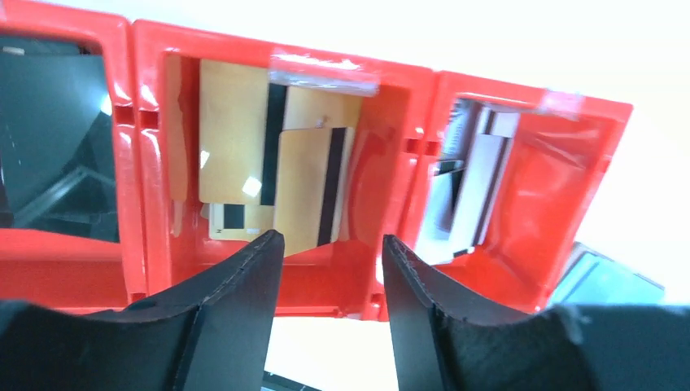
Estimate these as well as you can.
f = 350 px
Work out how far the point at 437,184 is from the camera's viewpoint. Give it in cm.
24.4
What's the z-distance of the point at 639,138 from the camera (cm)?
29.7
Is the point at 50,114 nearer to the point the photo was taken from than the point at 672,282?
Yes
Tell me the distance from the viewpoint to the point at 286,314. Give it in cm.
23.6
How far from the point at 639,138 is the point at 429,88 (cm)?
25.8
